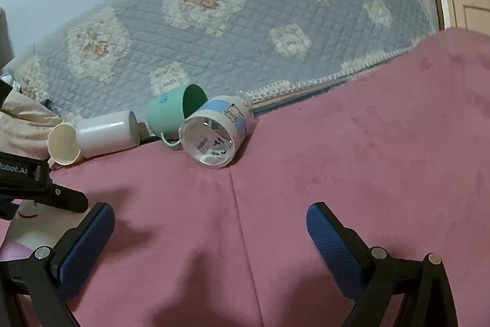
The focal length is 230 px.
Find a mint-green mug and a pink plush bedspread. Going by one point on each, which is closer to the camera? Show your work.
Mint-green mug: at (171, 108), depth ≈ 36.3 cm
Pink plush bedspread: at (210, 275), depth ≈ 15.9 cm
Depths: 15.9 < 36.3
Answer: pink plush bedspread
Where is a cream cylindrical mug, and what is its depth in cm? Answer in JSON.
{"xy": [108, 133], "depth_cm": 39.3}
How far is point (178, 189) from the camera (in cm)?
27.6
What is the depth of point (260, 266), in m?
0.157
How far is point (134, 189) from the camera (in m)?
0.286
